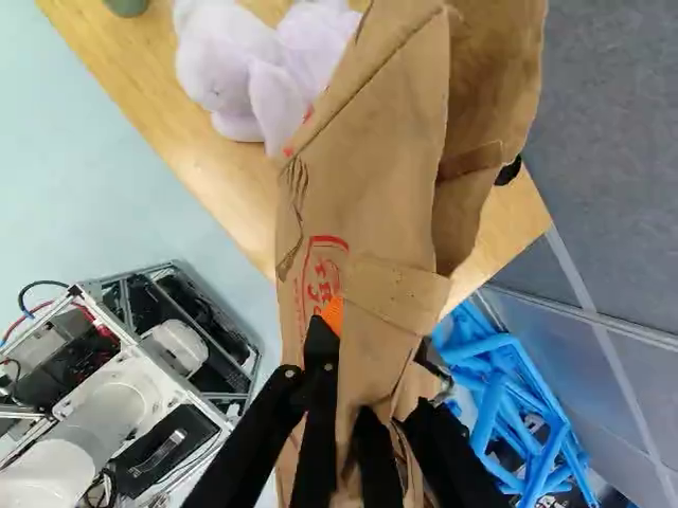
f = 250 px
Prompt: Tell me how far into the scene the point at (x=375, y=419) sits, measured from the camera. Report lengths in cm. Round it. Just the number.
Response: 10

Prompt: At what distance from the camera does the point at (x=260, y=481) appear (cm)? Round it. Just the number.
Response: 10

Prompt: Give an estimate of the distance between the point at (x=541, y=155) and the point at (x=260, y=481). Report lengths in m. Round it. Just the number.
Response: 0.73

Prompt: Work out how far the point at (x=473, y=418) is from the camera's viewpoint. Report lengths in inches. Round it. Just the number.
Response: 59

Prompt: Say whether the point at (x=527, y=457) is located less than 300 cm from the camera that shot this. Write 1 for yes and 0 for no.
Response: 1

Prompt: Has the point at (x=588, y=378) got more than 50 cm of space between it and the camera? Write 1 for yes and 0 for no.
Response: 1

